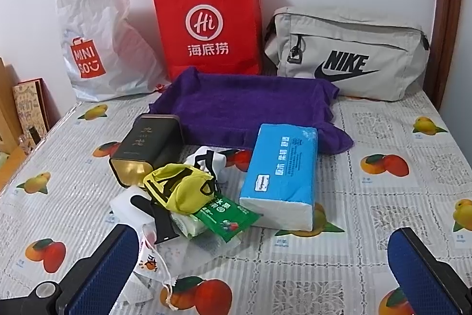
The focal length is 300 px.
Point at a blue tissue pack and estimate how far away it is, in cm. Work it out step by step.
Location: (279, 185)
Opposite edges: (246, 174), (314, 178)
Size in the image = √((314 − 246)² + (178 − 174)²) = 68 px
Real size ≈ 8.6 cm
Distance from the camera = focal length × real size / size in the image = 300 × 8.6 / 68 = 37.9 cm
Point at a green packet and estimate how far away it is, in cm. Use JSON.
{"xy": [223, 216], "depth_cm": 33.6}
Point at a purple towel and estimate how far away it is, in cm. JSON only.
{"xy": [220, 109], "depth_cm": 60.5}
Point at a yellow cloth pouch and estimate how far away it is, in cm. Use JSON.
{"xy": [183, 188], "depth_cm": 33.5}
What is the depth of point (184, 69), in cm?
69.1
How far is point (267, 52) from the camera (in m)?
0.669
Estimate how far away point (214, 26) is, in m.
0.618
